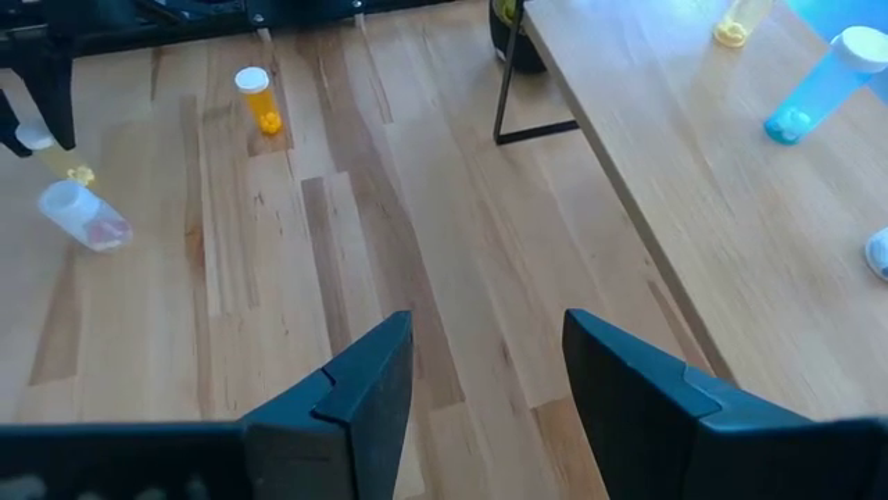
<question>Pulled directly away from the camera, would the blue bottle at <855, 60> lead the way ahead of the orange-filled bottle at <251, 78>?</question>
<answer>no</answer>
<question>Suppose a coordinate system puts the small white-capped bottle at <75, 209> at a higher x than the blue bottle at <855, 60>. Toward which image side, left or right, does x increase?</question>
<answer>left</answer>
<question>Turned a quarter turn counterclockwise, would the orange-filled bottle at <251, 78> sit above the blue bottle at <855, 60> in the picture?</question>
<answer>no</answer>
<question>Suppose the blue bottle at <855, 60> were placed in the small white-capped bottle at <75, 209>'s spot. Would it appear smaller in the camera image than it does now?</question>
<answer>yes</answer>
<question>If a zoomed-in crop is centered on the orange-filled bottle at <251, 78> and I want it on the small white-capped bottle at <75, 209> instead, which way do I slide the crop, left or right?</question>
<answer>left</answer>
